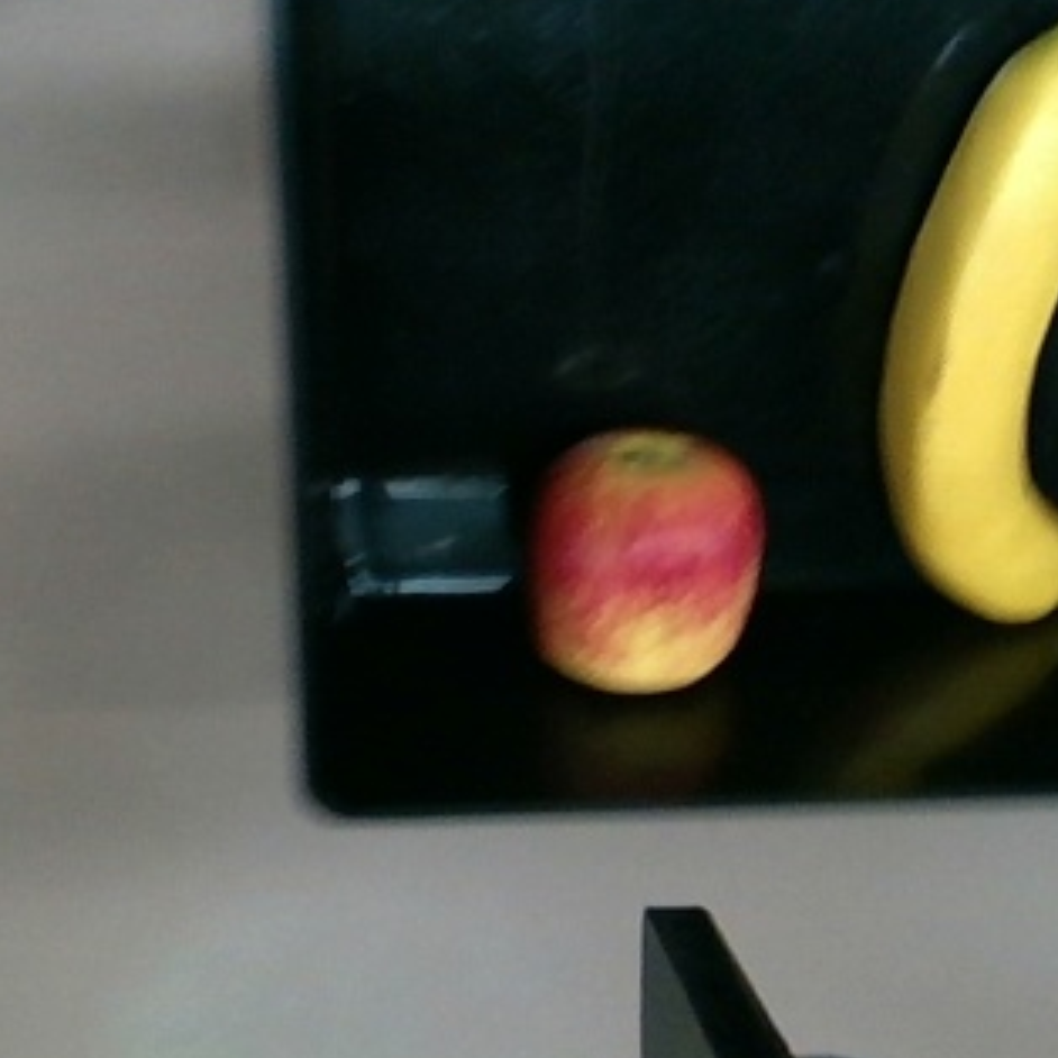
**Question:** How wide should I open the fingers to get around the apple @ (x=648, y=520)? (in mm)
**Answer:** 65 millimetres.

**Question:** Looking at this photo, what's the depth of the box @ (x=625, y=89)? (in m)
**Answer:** 0.365 metres.

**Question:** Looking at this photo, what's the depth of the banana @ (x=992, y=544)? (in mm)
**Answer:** 393 millimetres.

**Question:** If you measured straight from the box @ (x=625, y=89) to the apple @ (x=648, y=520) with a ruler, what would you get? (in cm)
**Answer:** 12.1 centimetres.

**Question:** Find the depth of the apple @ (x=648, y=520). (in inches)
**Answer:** 14.3 inches.

